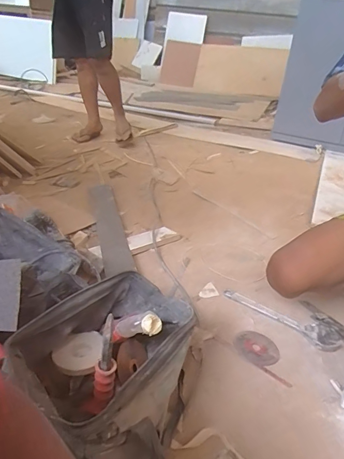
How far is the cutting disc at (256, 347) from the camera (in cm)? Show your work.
Edges: (239, 333), (275, 363)
True size ≈ 10.5 cm
Size in the image = √((275 - 239)² + (363 - 333)²) = 47 px
Focal length ≈ 380 px
Depth = focal length × true size / size in the image = 380 × 10.5 / 47 = 84.9 cm
